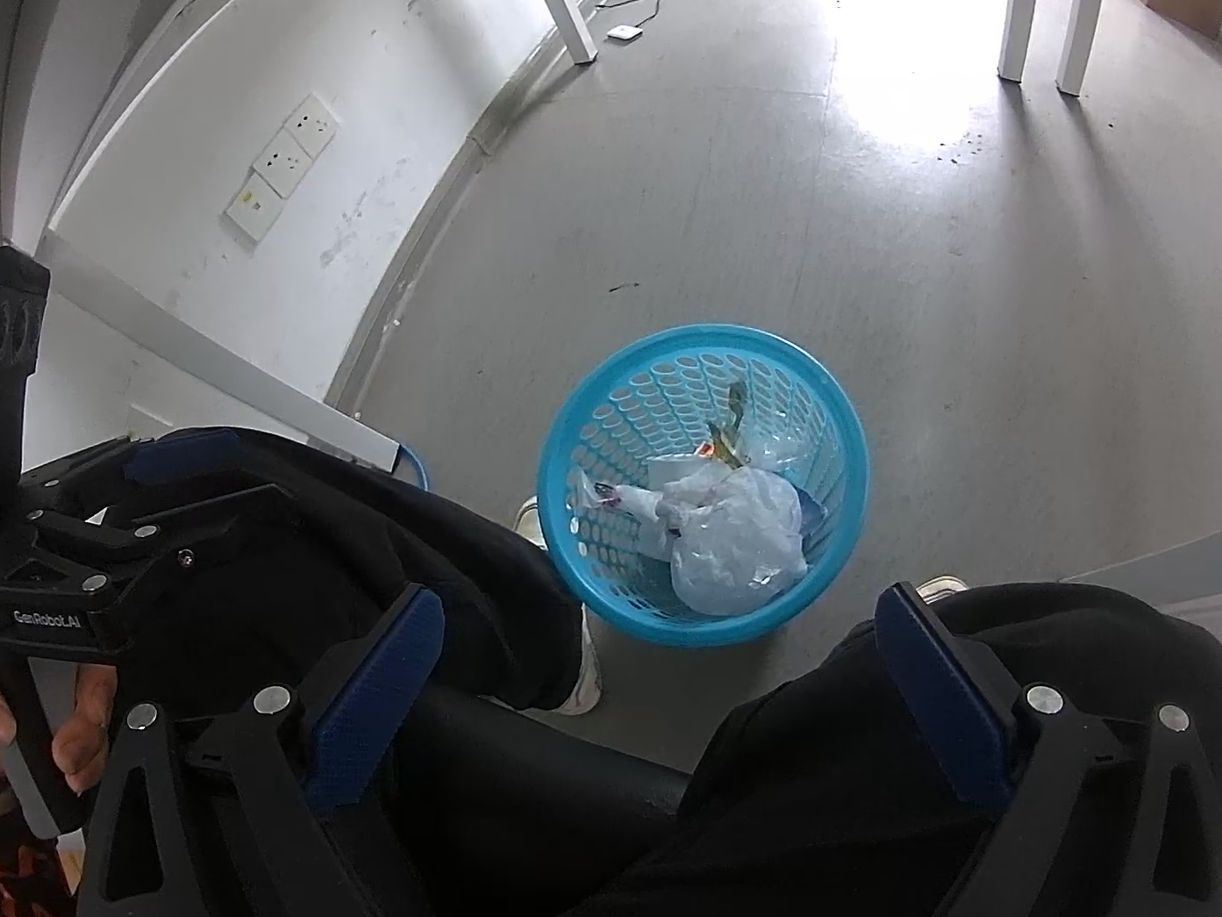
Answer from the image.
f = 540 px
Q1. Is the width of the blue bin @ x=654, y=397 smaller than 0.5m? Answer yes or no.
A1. yes

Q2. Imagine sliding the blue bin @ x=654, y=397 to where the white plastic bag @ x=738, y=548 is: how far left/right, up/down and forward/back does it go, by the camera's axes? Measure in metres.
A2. right 0.064, down 0.123, back 0.115

